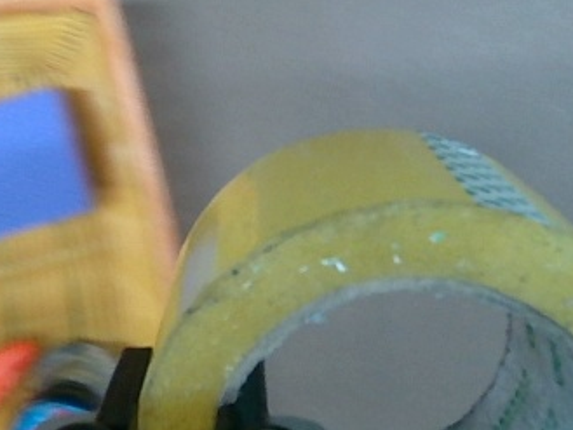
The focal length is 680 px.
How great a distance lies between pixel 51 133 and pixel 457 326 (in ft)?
0.906

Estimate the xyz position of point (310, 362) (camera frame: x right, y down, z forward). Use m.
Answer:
(0.014, 0.090, 0.424)

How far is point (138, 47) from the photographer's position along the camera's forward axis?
368 mm

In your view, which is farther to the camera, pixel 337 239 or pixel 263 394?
pixel 263 394

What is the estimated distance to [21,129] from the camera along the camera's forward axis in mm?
300

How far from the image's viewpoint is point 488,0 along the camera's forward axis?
0.405m

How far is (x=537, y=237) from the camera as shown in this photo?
0.114m

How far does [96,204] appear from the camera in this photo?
0.364 m

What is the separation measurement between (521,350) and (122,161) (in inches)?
8.56

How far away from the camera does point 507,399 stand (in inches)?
6.78

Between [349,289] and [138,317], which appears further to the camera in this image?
[138,317]

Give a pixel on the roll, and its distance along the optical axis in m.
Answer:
[417, 328], 0.434 m

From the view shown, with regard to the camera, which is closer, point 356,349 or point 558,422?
point 558,422

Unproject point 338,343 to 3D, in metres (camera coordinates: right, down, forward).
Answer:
(0.031, 0.078, 0.426)

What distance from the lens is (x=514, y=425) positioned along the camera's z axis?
0.538 feet

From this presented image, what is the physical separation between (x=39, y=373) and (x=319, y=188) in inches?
11.11

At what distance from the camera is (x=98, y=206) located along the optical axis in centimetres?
36.4

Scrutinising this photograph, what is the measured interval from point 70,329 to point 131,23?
17.7cm
